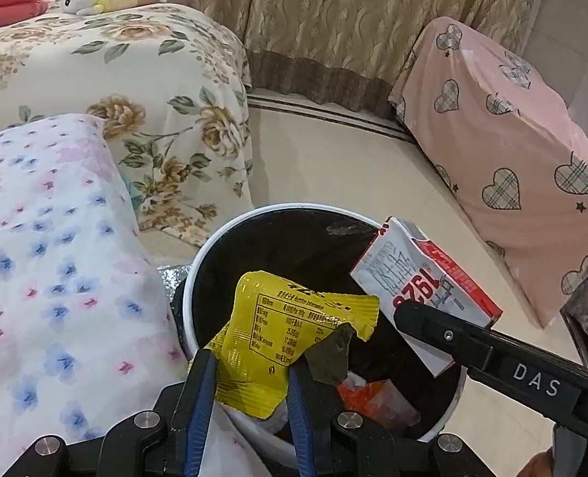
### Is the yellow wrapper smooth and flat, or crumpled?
crumpled

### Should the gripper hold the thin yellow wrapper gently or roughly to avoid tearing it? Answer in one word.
gently

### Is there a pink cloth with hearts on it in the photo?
yes, there is

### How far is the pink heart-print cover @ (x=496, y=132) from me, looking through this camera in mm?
Approx. 1217 mm.

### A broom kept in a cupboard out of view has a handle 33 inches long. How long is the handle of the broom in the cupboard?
33 inches

